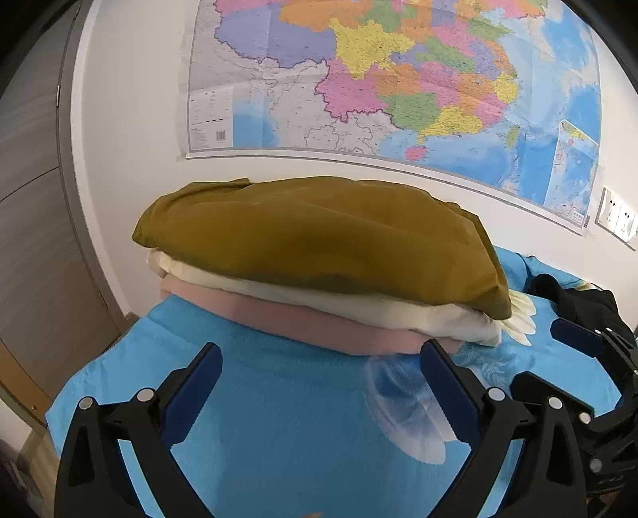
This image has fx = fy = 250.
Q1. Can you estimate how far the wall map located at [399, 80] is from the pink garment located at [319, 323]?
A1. I'd say 0.386m.

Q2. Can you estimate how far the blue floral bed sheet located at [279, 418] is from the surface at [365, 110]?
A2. I'd say 0.434m.

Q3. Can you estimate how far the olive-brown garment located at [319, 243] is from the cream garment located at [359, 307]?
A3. I'd say 0.065m.

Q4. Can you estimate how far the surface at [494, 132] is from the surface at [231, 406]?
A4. I'd say 0.513m.

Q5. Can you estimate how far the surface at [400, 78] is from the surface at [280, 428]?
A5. I'd say 0.484m.

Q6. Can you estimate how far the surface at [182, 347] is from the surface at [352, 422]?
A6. I'd say 0.184m.

